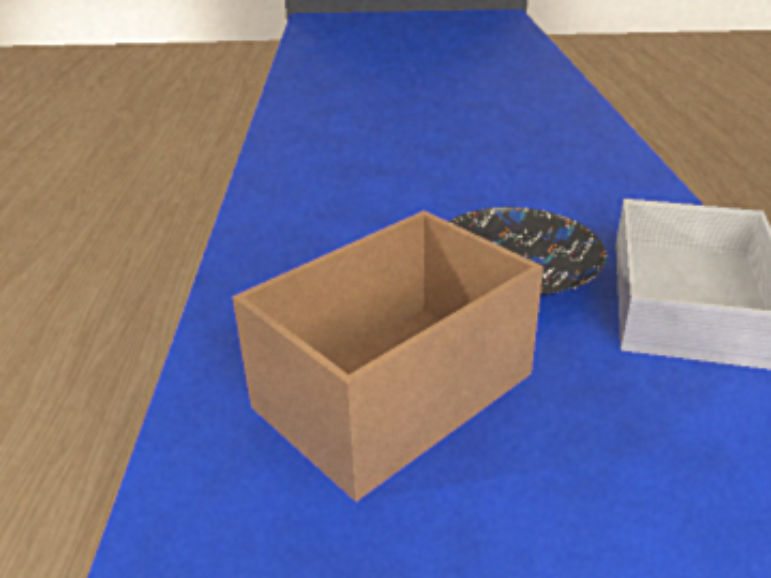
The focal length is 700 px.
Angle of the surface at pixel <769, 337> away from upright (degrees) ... 0
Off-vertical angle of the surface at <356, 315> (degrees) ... 0
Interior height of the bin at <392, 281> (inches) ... 4.2
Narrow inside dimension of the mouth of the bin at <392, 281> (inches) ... 4.9
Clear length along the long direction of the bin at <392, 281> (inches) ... 7.5
